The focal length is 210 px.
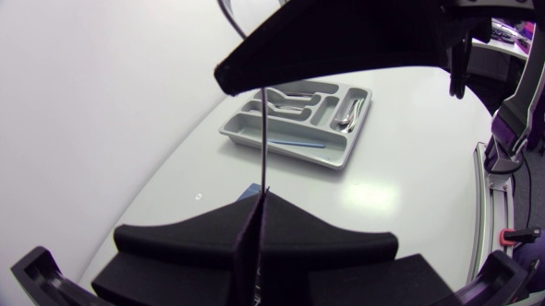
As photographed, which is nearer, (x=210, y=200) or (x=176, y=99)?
(x=210, y=200)

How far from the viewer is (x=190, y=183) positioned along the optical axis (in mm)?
554

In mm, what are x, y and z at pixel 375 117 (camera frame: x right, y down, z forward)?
(269, -90, 494)

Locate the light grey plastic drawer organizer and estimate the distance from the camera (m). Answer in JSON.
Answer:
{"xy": [279, 148], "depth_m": 0.468}

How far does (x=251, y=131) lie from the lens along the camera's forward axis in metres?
0.617

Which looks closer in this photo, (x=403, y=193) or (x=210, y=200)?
(x=403, y=193)

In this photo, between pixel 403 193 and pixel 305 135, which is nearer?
pixel 403 193

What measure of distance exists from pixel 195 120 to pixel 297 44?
780 mm

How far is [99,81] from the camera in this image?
1.441 ft

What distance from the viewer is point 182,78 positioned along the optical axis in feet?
2.251

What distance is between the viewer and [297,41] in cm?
6.2

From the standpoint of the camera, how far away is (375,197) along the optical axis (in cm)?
35.7

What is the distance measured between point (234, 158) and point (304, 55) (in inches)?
20.27

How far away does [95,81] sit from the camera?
42.8 centimetres

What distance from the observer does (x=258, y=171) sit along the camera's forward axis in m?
0.504

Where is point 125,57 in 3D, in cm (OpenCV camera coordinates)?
(-46.5, -29.6, 48.8)

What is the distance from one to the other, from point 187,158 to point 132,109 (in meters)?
0.252

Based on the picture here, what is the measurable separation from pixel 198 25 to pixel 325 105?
58.4 cm
